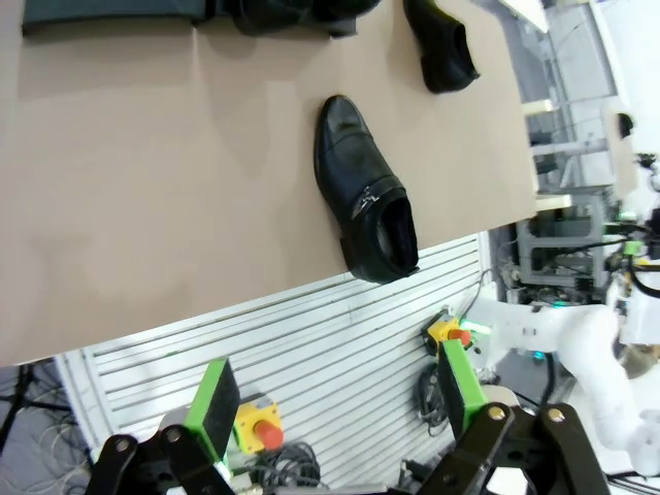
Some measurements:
In this photo, of the table at (156,206) and the loafer at (442,46), the one closer to the camera is the table.
Taking depth into account, the pointed dress shoe at (366,190) and the loafer at (442,46) are 354 millimeters apart.
Between point (93,315) and the table at (156,206), the distance is 141 millimeters.
Checking the pointed dress shoe at (366,190) against point (45,238), the one with less depth is point (45,238).
Point (176,172) appears at a camera distance of 401 millimeters.
The range from the camera to point (595,24) is 2671 millimeters.
The scene depth at point (341,237) is 533 millimeters.
